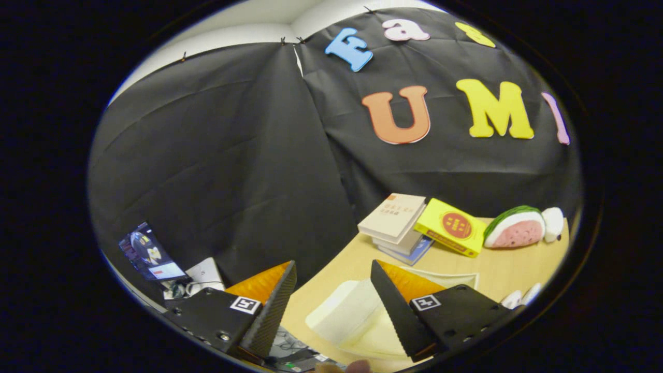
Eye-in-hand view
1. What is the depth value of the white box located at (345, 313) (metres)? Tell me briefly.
The white box located at (345, 313) has a depth from the camera of 0.34m.
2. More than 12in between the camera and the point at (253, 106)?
yes
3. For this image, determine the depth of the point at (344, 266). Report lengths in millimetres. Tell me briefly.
The range from the camera to the point at (344, 266) is 557mm.
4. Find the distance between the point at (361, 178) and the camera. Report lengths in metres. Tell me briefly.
The point at (361, 178) lies at roughly 0.96m from the camera.
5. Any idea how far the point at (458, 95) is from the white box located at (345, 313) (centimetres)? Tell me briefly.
The 3D distance between the point at (458, 95) and the white box located at (345, 313) comes to 100cm.
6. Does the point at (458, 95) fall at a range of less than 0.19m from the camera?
no
